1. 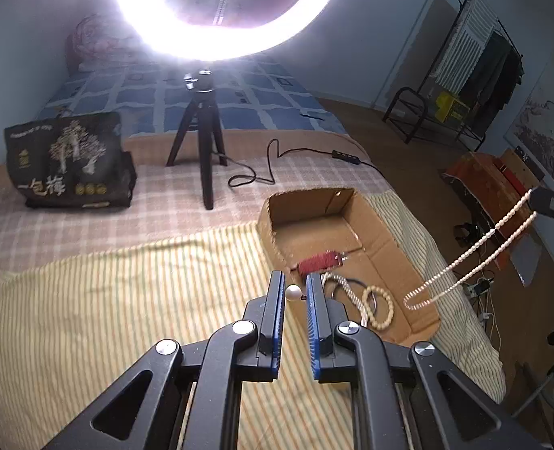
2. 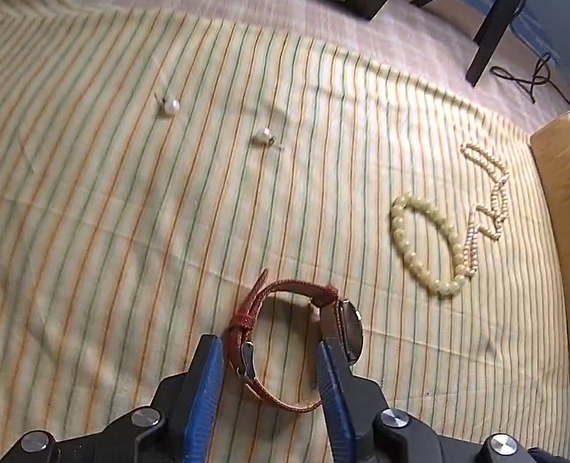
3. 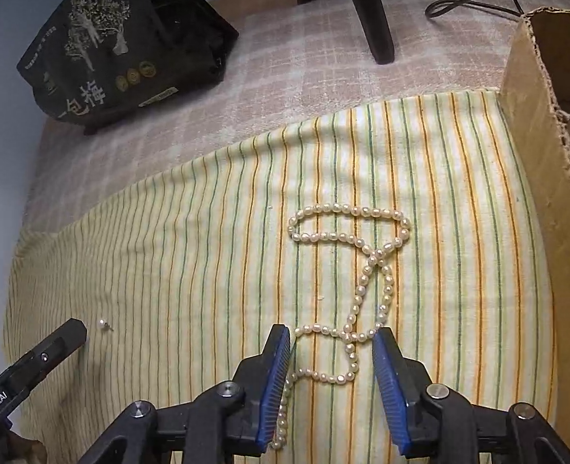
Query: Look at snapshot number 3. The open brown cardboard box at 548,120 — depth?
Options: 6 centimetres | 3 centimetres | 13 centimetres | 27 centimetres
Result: 6 centimetres
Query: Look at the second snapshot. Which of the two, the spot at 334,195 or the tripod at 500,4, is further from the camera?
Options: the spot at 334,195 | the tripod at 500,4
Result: the tripod at 500,4
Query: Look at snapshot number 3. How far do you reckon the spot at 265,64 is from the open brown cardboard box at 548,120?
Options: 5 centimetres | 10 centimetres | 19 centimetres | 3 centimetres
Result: 19 centimetres
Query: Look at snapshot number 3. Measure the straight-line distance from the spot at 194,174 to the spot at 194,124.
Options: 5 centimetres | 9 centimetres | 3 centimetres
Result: 5 centimetres
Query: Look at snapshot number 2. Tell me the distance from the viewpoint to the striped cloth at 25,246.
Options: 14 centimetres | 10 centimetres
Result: 14 centimetres
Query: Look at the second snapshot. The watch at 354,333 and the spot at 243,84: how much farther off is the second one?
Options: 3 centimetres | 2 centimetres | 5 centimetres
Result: 5 centimetres
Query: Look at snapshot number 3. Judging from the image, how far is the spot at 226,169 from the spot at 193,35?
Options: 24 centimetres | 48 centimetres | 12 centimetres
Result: 12 centimetres
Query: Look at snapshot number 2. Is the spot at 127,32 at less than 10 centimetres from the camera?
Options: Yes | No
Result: No
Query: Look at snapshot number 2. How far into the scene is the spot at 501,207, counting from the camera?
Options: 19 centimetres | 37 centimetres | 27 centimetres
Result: 27 centimetres
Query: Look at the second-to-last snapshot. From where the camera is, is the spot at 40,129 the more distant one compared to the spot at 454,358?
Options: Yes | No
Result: No
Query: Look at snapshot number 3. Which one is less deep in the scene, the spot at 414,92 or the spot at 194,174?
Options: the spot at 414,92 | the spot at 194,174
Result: the spot at 414,92
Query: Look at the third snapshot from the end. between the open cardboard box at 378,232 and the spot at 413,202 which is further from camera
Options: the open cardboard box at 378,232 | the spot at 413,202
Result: the spot at 413,202
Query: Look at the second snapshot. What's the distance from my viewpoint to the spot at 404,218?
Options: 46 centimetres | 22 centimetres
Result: 22 centimetres
